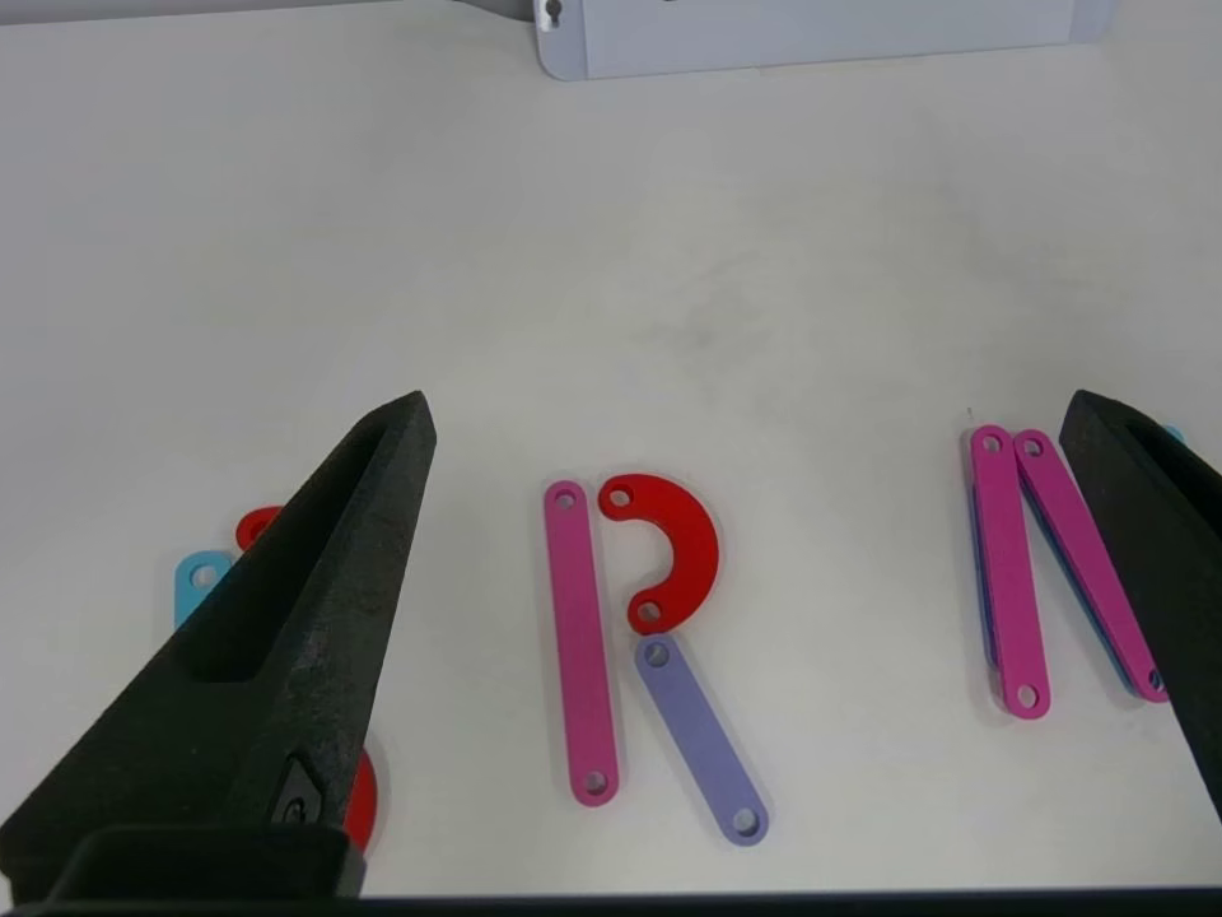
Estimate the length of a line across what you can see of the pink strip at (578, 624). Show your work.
Real size ≈ 12.9 cm
Endpoints: (565, 480), (596, 805)
Size in pixels = √((596 − 565)² + (805 − 480)²) = 326 px
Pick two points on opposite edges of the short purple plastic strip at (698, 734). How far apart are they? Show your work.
Real size ≈ 8.7 cm
Endpoints: (648, 637), (755, 842)
Size in pixels = √((755 − 648)² + (842 − 637)²) = 231 px
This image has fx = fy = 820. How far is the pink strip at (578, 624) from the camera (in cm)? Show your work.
Depth = focal length × real size / size in pixels = 820 × 12.9 / 326 = 32.4 cm
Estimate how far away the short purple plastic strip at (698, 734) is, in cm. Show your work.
Depth = focal length × real size / size in pixels = 820 × 8.7 / 231 = 30.9 cm
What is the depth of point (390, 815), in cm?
30.0
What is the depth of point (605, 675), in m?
0.322
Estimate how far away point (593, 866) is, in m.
0.302
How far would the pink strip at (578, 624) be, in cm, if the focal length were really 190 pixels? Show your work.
Depth = focal length × real size / size in pixels = 190 × 12.9 / 326 = 7.5 cm
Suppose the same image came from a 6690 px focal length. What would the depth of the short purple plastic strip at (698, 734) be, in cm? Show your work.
Depth = focal length × real size / size in pixels = 6690 × 8.7 / 231 = 252.0 cm
